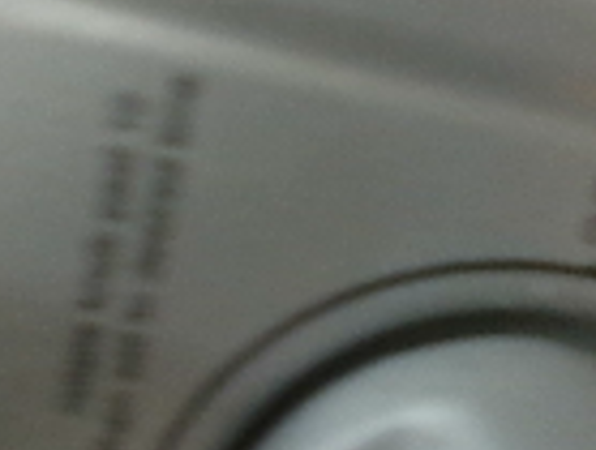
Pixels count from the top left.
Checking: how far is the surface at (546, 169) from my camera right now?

Around 68 mm

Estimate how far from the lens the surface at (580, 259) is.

Around 70 mm

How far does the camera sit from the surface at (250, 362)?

Around 71 mm

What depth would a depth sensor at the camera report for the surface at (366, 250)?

Around 69 mm

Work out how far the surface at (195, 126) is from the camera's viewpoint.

Around 67 mm

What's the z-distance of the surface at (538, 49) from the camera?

Around 67 mm

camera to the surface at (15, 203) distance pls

Around 67 mm

